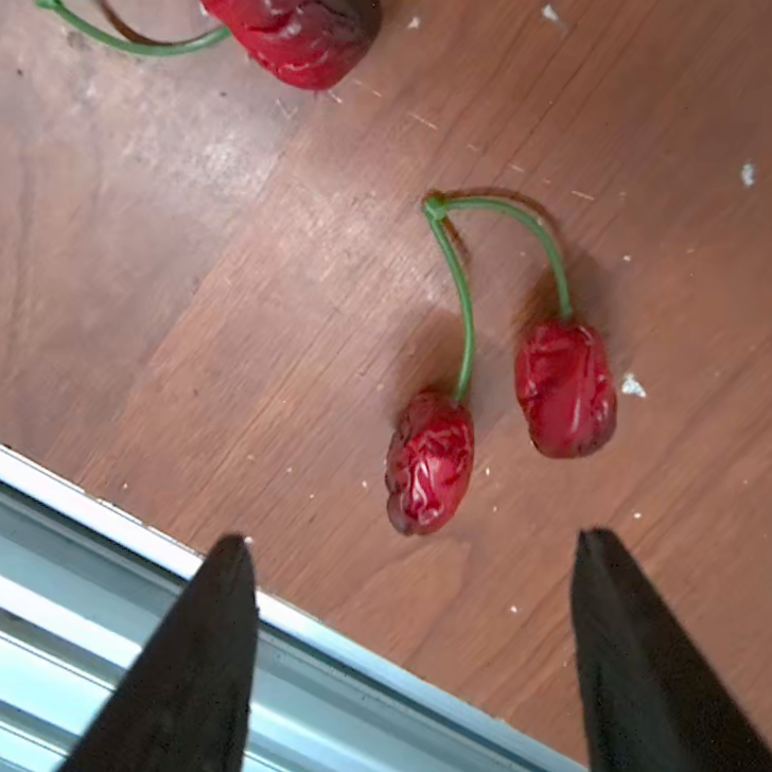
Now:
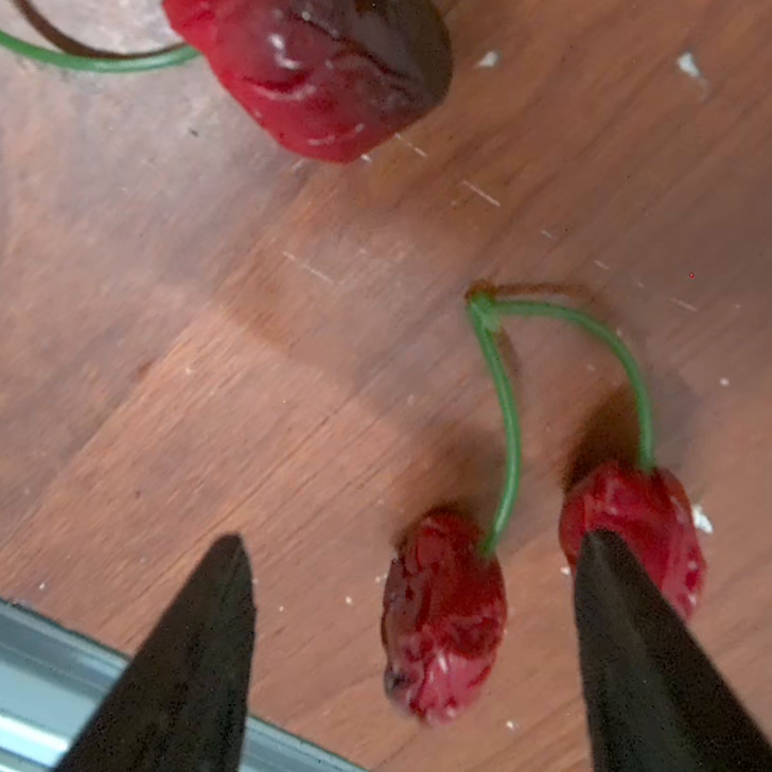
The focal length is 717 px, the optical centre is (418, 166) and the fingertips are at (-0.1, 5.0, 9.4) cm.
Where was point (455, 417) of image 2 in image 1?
[428, 306]
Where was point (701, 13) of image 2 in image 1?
out of view
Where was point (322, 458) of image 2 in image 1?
[332, 350]
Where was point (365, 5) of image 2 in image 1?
out of view
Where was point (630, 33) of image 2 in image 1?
out of view
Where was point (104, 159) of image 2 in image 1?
[164, 119]
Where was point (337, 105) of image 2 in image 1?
[307, 39]
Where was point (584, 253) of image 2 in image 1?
[503, 160]
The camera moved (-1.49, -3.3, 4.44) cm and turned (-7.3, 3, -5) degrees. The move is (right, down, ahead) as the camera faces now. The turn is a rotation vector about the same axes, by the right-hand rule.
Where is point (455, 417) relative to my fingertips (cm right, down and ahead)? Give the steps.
Same point in image 1: (428, 306)
Lens distortion: small
Corrected for the turn = (428, 306) rotated by (7.3, -3, 5) degrees = (382, 212)
Parallax in y = 212 - 417 = -205 px
Pixels from centre = 212 - 166 = 46 px
Depth = (focal length * move down - pixels from centre * move ahead) / parallax = (717 * (-3.3) - 46 * 4.44) / (-205) = (-2366.1 - 204.24) / (-205) = -2570.34 / (-205) = 12.5 cm
Right of the camera ≈ 0.7 cm
Down from the camera ≈ 4.1 cm
Offset = (right, down, depth) - fingertips = (0.7, 4.1, 12.5) - (-0.1, 5.0, 9.4) = (0.8, -0.9, 3.1) cm
Would closing now pinch that exact spot? no
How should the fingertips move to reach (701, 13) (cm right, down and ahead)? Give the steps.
Same point in image 1: out of view, so can't triangulate
Depth ≈ 9.7 cm
Right of the camera = (x - centre x) * depth / focal length = (701 - 418) * 9.7 / 717 = 3.8 cm
Down from the camera = (y - centre y) * depth / focal length = (13 - 166) * 9.7 / 717 = -2.1 cm
Offset = (right, down, depth) - fingertips = (3.8, -2.1, 9.7) - (-0.1, 5.0, 9.4) = (3.9, -7.1, 0.3) cm
Would closing now pinch that exact spot? no
